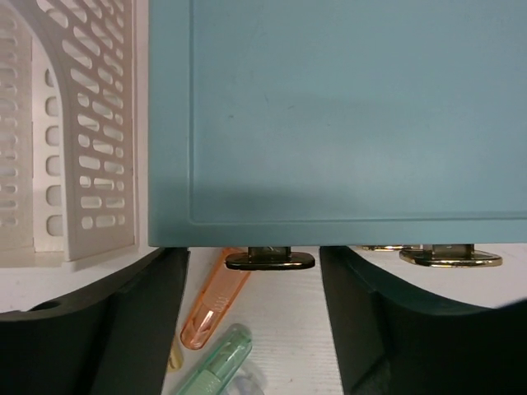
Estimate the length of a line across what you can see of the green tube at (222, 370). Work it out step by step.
Actual size ≈ 2.3 cm
Edges: (207, 358), (231, 378)
Apparent size = √((231 - 207)² + (378 - 358)²) = 31 px
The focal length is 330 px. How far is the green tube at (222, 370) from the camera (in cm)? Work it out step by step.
Distance from the camera = focal length × actual size / apparent size = 330 × 2.3 / 31 = 24.5 cm
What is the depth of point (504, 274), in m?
0.256
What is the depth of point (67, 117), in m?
0.172
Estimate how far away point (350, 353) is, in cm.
9.9
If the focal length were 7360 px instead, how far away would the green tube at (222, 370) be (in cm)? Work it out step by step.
Distance from the camera = focal length × actual size / apparent size = 7360 × 2.3 / 31 = 546.1 cm
